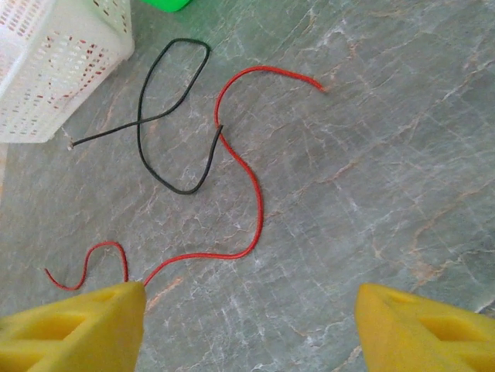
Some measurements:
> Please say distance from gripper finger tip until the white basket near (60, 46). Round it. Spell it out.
fourteen inches
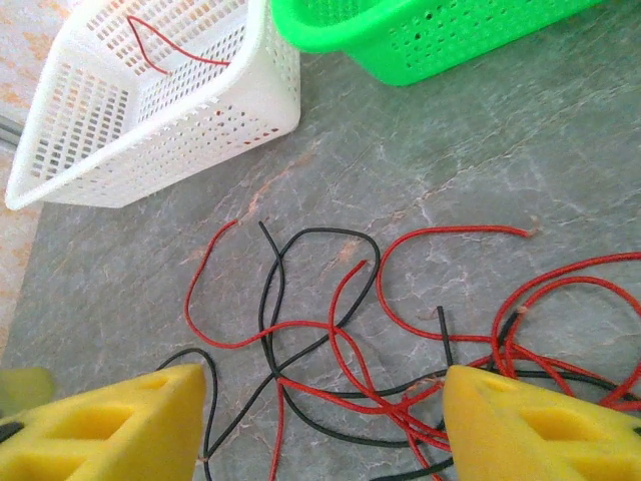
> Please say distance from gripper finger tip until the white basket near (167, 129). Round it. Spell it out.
ten inches
